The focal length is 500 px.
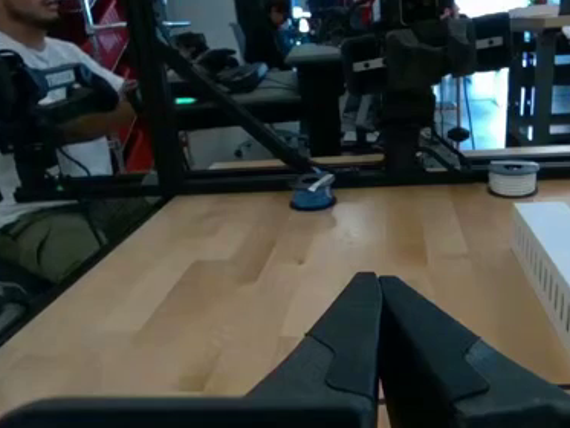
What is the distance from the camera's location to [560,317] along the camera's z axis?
37.9 centimetres

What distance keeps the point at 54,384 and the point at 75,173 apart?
575 millimetres

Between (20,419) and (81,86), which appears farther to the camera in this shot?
(81,86)

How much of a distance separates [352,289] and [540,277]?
0.398 meters

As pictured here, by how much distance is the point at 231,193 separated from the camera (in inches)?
32.04

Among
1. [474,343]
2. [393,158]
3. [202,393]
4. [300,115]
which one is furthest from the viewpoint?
[300,115]

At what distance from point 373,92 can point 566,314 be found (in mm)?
349

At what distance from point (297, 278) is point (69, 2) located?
209.3cm

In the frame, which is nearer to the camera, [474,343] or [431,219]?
[474,343]

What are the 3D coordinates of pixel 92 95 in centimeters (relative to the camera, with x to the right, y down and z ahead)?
(-32.2, -20.0, 86.2)

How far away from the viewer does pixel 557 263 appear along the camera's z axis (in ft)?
1.241

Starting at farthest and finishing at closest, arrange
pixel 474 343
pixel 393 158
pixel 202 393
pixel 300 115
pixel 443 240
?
1. pixel 300 115
2. pixel 393 158
3. pixel 443 240
4. pixel 202 393
5. pixel 474 343

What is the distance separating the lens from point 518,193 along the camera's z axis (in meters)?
0.666

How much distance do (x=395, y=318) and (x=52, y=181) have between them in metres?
0.880

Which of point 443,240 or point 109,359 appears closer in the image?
point 109,359

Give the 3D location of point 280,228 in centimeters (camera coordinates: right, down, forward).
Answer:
(-0.4, 1.9, 66.3)

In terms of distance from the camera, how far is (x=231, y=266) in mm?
574

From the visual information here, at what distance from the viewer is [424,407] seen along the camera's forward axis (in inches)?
2.66

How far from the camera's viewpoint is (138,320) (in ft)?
1.601

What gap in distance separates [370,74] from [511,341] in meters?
0.361

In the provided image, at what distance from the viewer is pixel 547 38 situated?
1941mm

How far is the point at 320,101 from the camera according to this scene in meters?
1.050

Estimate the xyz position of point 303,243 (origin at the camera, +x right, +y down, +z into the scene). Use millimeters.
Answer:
(24, 36, 609)
